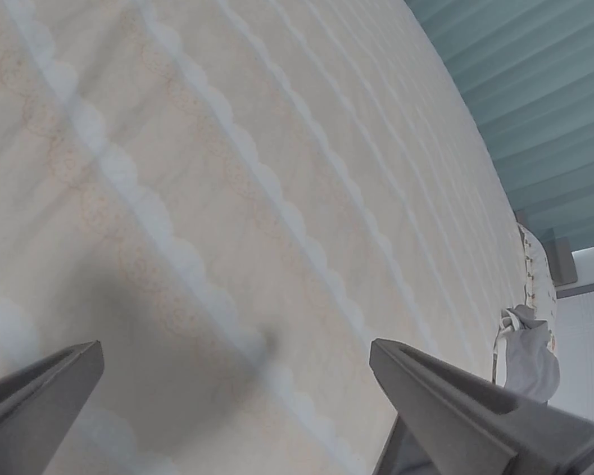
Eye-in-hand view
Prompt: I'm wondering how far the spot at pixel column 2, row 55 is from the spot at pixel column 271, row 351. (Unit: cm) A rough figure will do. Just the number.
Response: 21

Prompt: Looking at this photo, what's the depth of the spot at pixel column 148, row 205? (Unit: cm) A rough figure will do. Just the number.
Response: 12

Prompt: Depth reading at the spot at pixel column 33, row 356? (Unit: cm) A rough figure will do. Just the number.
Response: 8

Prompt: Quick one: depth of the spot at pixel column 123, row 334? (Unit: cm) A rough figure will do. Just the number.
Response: 11

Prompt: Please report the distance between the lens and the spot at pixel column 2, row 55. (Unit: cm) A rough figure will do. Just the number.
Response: 8

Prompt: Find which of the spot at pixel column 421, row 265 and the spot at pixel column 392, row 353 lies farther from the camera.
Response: spot at pixel column 421, row 265

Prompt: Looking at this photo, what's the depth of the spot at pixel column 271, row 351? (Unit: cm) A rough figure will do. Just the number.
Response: 16

